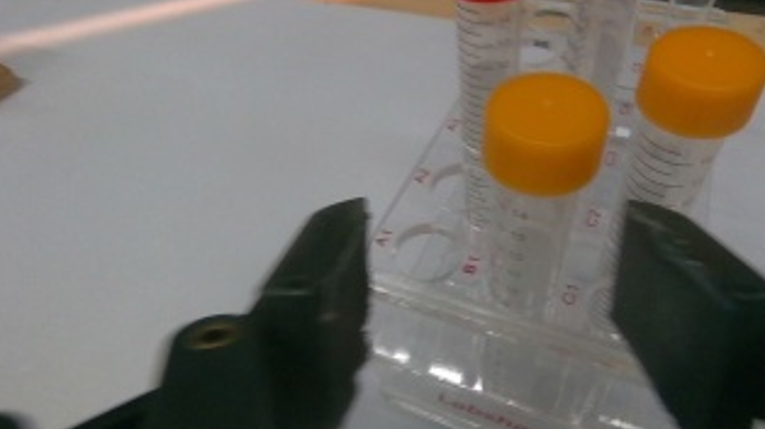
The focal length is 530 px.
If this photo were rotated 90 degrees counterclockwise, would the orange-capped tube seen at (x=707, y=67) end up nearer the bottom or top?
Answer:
top
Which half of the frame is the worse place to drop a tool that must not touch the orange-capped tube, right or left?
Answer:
right
